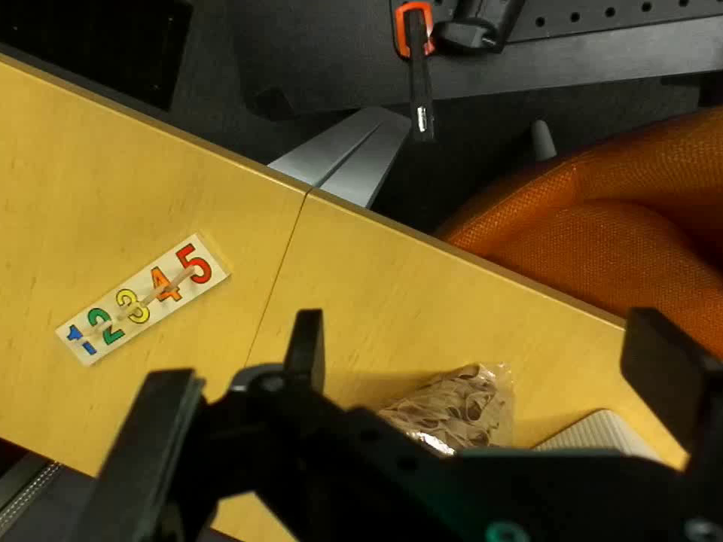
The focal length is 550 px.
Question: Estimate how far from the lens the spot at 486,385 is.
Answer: 52.8 centimeters, roughly.

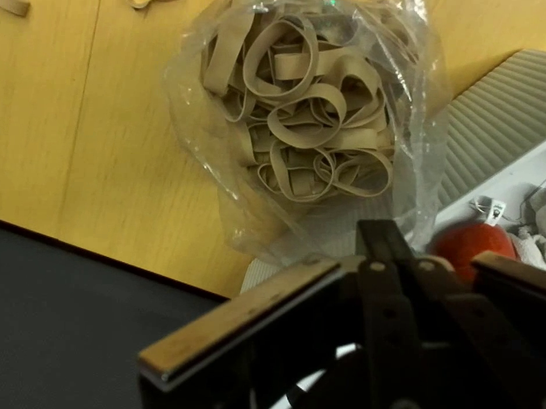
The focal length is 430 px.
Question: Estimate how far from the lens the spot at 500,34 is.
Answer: 35.2 centimeters, roughly.

